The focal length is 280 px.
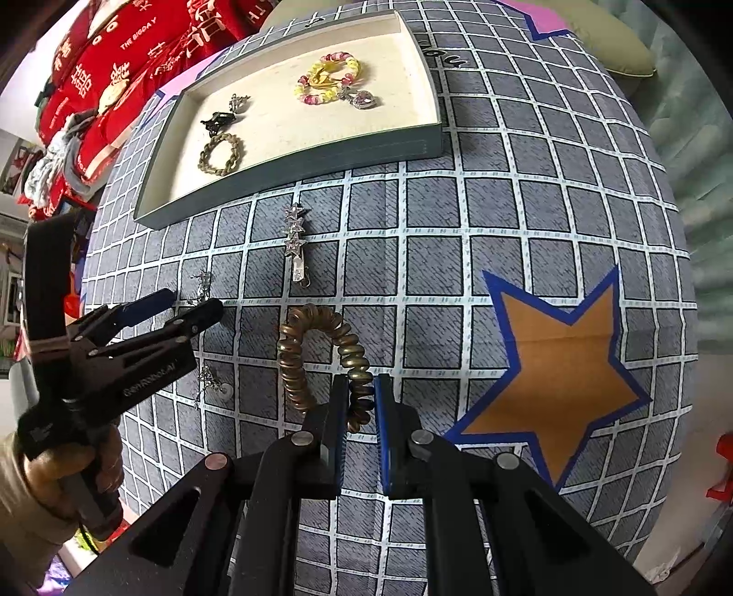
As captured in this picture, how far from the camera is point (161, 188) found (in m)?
0.234

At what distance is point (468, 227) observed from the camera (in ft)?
0.525

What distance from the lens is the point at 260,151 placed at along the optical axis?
0.674 ft

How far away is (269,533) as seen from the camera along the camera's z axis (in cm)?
4.1

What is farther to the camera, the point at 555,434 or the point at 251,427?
the point at 251,427

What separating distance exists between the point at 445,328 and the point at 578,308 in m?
0.090

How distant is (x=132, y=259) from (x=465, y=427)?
371mm

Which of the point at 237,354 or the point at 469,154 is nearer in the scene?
the point at 469,154

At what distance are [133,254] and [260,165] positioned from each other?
8.69 inches

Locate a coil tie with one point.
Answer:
[320,362]

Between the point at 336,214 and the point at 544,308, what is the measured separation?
14.8cm

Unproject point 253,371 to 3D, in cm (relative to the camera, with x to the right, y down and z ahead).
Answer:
(-7.5, 4.1, 18.8)

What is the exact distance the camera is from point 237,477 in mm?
61

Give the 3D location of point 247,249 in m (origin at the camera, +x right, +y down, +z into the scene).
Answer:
(-0.085, -0.049, 0.199)

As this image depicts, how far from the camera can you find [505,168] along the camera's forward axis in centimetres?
15.6

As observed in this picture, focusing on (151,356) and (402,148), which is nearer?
(151,356)

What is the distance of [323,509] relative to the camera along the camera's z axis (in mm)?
165

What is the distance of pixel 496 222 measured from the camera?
0.510 feet
